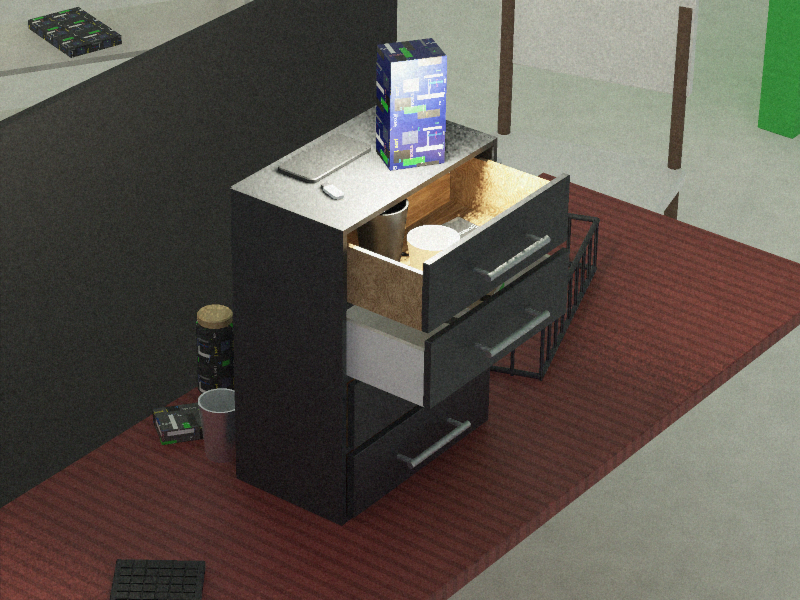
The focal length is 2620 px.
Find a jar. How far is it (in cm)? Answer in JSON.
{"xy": [215, 348], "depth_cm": 418.3}
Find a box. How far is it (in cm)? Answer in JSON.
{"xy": [178, 423], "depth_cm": 412.1}
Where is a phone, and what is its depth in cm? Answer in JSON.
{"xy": [324, 158], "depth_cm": 385.5}
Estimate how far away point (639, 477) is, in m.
5.272
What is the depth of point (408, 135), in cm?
382.2
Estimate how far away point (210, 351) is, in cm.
418.7
